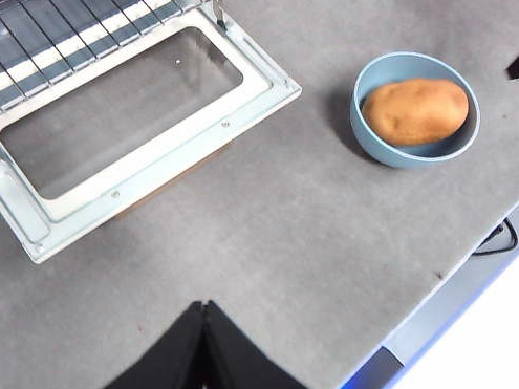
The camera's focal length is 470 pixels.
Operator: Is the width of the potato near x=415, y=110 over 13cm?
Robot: No.
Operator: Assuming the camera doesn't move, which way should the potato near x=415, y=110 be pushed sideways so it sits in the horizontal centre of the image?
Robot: Left.
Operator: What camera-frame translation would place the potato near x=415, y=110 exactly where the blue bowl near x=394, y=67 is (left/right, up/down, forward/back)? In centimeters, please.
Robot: 0.6cm to the left, then 5.2cm up, then 3.4cm forward.
